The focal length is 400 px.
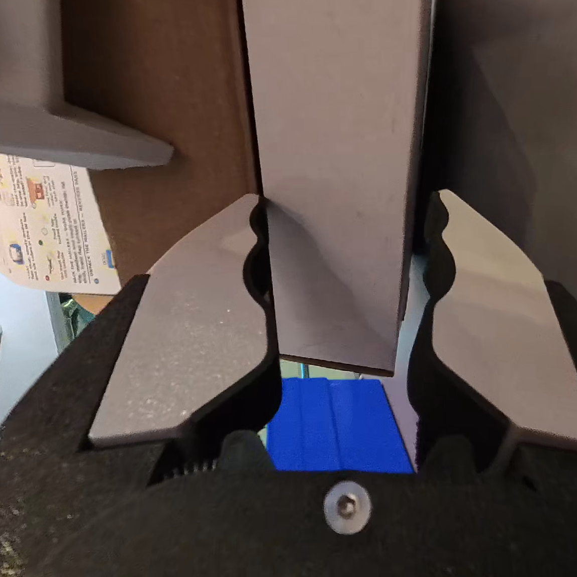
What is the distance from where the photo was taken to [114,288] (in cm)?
50.0

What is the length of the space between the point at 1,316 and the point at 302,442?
10.714 ft

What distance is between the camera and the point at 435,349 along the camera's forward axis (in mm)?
73

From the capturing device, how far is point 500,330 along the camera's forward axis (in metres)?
0.075

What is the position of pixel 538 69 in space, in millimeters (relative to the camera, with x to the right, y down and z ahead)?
(73, -64, 99)

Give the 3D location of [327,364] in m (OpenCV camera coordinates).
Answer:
(0.018, 0.030, 0.176)

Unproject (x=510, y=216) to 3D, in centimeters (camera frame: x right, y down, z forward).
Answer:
(7.7, -2.5, 12.6)

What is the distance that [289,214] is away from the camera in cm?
13.7

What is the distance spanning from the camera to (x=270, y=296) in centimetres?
15.7

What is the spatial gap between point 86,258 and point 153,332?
0.460 meters

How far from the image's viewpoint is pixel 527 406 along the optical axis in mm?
64

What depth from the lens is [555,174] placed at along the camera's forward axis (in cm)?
10.0

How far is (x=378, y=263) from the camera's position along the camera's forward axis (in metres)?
0.140

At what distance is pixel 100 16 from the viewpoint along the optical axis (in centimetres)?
10.9
